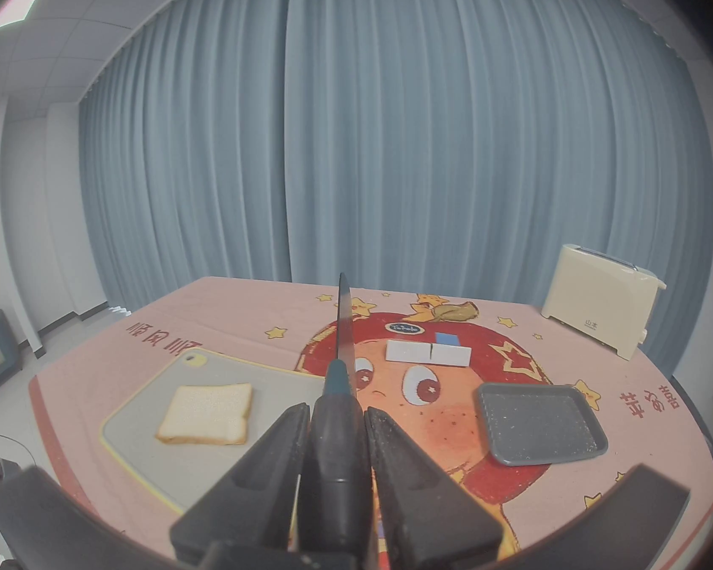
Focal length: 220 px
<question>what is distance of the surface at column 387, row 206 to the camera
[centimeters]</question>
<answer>Around 93.4 centimeters.</answer>
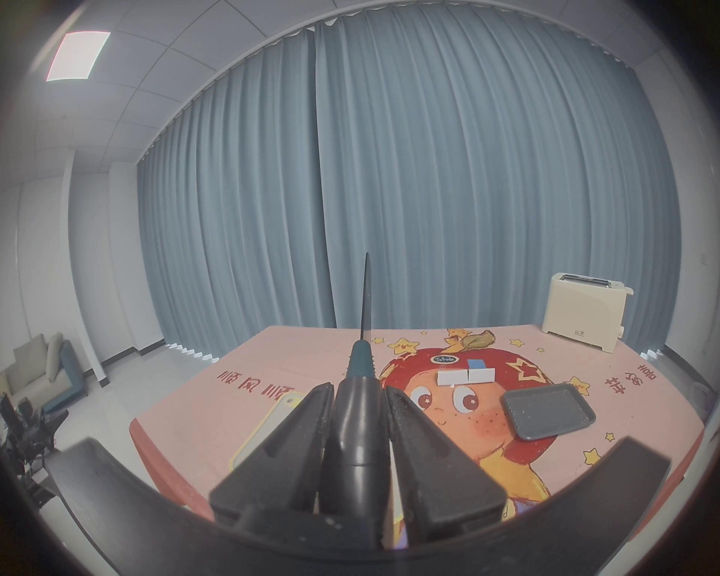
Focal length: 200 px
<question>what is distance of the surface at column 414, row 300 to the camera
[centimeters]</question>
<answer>Around 109.2 centimeters.</answer>
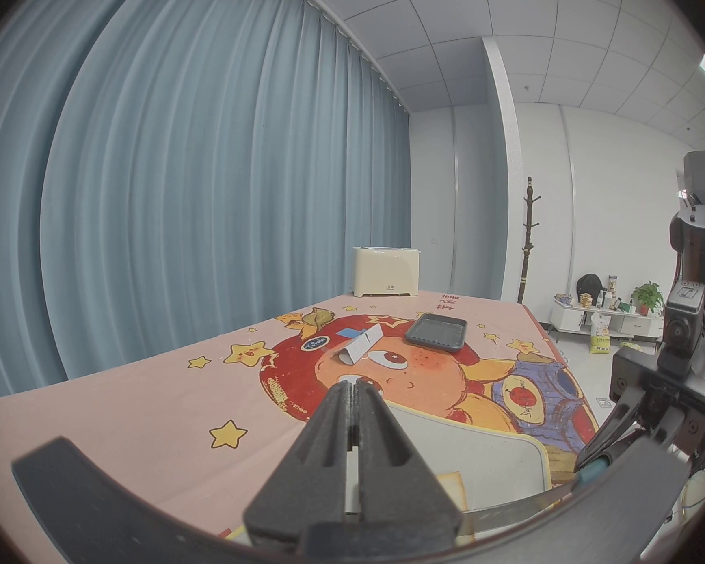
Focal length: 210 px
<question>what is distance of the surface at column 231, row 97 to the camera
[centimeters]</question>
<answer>Around 66.9 centimeters.</answer>
